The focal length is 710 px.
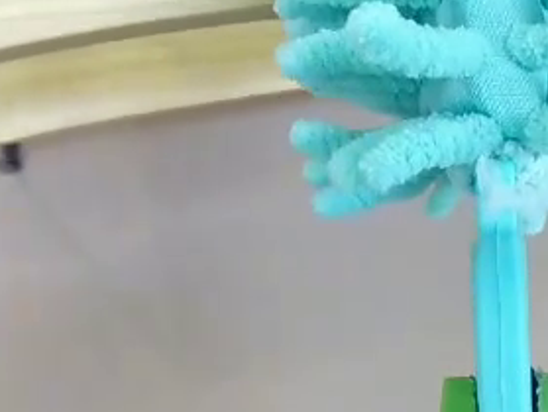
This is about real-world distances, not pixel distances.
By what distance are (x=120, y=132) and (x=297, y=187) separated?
13.2 cm

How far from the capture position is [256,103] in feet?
1.66

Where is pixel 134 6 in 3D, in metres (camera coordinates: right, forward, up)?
(-0.031, 0.149, 0.043)

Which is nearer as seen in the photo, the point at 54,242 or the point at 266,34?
the point at 266,34

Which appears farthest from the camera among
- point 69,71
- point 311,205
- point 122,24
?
point 311,205

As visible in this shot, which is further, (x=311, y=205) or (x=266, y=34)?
(x=311, y=205)

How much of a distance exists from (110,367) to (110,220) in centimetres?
10.2

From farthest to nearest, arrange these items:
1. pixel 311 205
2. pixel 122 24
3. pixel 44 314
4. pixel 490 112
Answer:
pixel 311 205 → pixel 44 314 → pixel 122 24 → pixel 490 112

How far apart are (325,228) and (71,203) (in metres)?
0.18

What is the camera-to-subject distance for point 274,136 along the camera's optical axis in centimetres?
50.9

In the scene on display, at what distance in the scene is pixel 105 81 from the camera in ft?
1.06

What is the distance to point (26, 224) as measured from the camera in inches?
18.56

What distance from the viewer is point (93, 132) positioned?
480 millimetres

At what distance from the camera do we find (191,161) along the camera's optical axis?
496 millimetres

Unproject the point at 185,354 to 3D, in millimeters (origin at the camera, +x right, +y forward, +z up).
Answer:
(-64, 497, -104)

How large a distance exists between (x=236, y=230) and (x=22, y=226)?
0.15m

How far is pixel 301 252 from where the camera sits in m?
0.52

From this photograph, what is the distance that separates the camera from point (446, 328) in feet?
1.78

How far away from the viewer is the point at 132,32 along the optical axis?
15.6 cm

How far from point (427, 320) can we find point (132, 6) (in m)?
0.44

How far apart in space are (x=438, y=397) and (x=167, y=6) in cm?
46.3

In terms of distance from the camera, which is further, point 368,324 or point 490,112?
point 368,324

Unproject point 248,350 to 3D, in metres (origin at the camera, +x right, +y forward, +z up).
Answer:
(-0.020, 0.507, -0.103)
